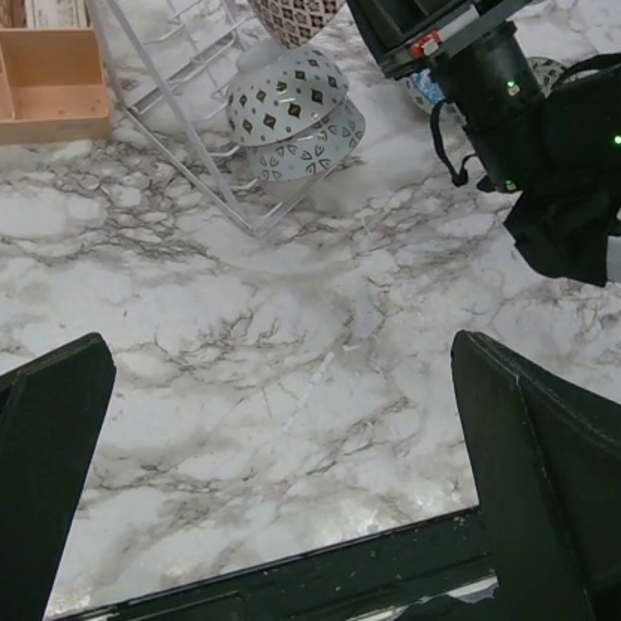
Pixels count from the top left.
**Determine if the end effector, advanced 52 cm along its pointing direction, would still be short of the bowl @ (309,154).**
No

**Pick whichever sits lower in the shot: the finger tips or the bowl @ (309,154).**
The finger tips

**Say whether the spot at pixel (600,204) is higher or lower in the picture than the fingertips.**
Higher

